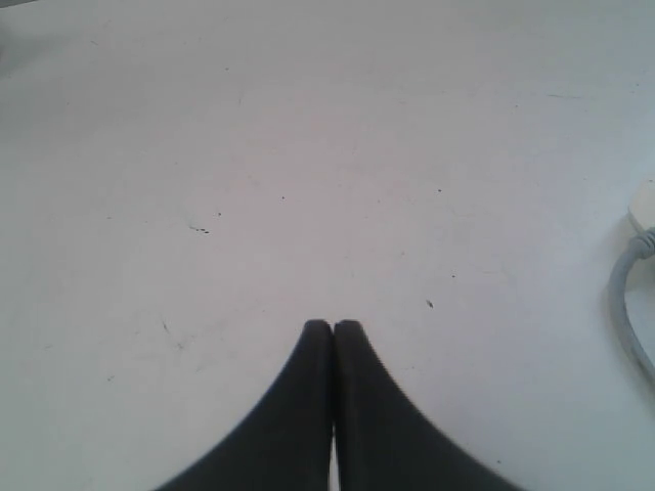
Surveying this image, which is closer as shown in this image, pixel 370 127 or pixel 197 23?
pixel 370 127

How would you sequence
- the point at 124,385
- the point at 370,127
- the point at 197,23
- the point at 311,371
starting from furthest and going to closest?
the point at 197,23, the point at 370,127, the point at 124,385, the point at 311,371

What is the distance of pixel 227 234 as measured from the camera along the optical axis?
0.282 m

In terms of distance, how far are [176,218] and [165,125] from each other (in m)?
0.105

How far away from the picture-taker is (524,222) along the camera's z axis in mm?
263

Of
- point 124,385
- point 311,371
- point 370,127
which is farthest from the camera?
point 370,127

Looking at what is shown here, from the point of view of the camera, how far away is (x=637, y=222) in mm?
243

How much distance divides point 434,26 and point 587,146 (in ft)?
0.634

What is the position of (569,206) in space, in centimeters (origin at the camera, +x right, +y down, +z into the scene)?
(12.9, -0.9, 26.8)

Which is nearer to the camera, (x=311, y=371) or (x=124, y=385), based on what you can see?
(x=311, y=371)

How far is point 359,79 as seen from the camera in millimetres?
385

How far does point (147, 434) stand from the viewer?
208mm

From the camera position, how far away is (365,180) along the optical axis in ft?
0.987

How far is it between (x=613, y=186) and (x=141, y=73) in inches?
14.38

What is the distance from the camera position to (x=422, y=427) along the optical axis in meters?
0.074

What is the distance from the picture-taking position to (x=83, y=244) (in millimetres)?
290

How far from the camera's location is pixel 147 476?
0.196 metres

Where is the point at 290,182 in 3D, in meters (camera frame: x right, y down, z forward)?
(-0.022, -0.025, 0.307)

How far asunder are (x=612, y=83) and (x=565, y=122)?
0.057m

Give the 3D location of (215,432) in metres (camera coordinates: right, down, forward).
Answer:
(-0.045, 0.085, 0.205)

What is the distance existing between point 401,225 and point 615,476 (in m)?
0.142

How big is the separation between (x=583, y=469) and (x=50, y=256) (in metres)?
0.276

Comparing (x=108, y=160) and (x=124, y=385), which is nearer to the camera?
(x=124, y=385)
